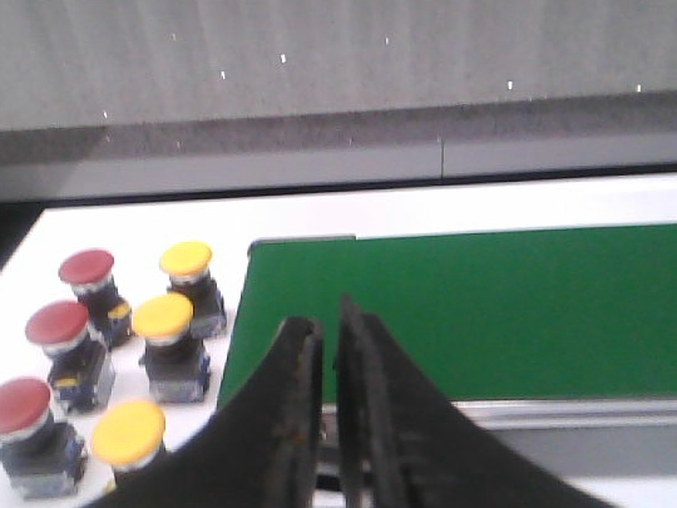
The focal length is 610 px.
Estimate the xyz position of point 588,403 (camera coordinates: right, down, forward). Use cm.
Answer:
(13.0, 7.7, 33.0)

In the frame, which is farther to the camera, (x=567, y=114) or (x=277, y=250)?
(x=567, y=114)

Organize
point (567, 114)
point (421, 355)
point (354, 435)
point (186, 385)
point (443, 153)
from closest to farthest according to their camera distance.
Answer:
point (354, 435)
point (421, 355)
point (186, 385)
point (567, 114)
point (443, 153)

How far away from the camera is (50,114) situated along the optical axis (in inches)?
23.72

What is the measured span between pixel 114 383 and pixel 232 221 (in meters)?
0.203

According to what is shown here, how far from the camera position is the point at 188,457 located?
0.071 meters

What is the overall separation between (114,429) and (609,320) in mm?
285

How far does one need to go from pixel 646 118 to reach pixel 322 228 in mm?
313

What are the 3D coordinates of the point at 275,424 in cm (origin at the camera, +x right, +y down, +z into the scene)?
(-0.8, 2.1, 7.9)

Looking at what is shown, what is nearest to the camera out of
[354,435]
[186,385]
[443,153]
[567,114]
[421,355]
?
[354,435]

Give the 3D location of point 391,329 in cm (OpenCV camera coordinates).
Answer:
(3.2, 4.6, 37.9)

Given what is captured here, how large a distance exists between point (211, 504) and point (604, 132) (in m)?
0.596

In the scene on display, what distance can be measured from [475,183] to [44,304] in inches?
16.46

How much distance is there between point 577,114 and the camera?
0.563 meters

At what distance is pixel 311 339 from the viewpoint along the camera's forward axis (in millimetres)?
111

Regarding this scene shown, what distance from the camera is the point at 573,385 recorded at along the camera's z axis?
1.103 feet

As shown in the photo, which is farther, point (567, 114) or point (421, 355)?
point (567, 114)

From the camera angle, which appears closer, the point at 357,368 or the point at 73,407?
the point at 357,368

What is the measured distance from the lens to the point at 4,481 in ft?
1.300

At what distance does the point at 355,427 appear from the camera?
104 mm

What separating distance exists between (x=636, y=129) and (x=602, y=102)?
0.051m

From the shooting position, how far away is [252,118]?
0.571 meters

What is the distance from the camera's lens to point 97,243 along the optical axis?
1.930ft
